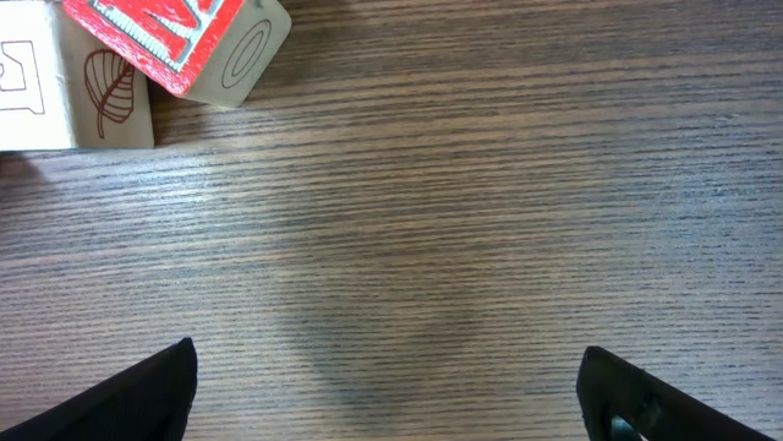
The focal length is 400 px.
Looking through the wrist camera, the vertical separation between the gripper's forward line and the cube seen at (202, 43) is 7.0 cm up.
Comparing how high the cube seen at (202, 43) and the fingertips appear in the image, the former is higher.
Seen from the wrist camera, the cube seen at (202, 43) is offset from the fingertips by 3.8 cm to the left.
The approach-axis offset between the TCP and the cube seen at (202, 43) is 1.7 cm.
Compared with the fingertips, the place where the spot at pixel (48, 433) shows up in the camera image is lower.
